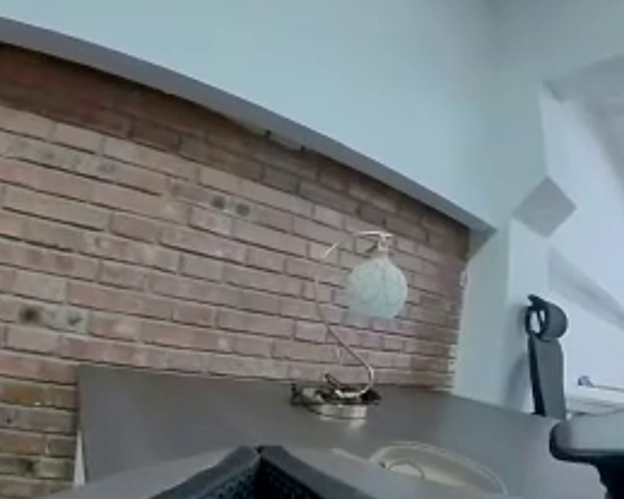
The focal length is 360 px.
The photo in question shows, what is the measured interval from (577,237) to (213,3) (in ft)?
8.84

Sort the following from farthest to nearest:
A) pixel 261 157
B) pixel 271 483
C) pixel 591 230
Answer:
pixel 591 230 → pixel 261 157 → pixel 271 483

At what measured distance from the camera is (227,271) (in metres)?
0.92

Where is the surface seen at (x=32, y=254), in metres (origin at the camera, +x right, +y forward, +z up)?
(-0.595, 0.640, -0.006)

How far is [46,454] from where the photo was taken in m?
0.61

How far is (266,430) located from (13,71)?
0.95 meters

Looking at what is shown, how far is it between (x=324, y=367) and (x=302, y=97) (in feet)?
2.57

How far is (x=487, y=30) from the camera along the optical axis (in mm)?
1712

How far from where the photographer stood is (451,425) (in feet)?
2.56

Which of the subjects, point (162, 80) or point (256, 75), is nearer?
point (162, 80)

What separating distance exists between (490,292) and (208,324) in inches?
45.71

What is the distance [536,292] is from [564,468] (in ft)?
3.89

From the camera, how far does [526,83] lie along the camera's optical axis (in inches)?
59.73

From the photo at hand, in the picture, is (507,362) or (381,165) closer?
(381,165)

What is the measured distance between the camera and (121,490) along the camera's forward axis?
0.238 ft

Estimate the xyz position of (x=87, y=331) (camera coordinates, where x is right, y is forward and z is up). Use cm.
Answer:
(-49.3, 69.7, -18.2)

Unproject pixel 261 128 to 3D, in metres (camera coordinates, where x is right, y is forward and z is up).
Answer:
(-0.140, 1.013, 0.349)

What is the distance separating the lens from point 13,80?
625mm

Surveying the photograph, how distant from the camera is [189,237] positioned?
86.2cm

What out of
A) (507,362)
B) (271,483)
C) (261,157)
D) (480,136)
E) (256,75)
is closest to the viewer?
(271,483)

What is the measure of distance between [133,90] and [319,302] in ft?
2.56

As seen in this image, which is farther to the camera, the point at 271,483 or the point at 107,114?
the point at 107,114

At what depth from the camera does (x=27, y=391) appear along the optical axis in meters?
0.60
